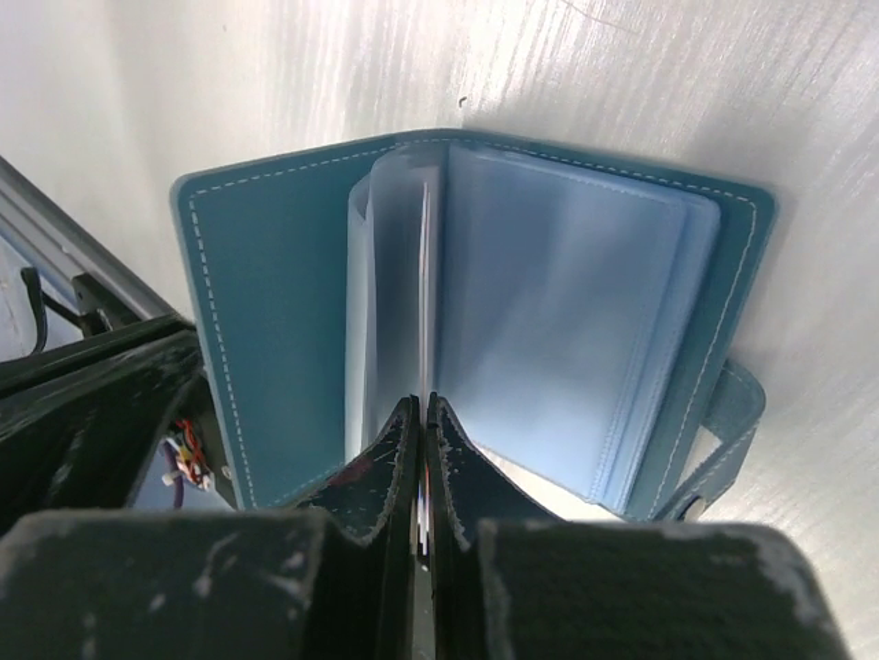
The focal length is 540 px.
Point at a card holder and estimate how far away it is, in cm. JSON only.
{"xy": [264, 226], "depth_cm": 12.0}
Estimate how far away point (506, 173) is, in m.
0.135
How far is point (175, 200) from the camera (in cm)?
10.8
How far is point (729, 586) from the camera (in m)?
0.031
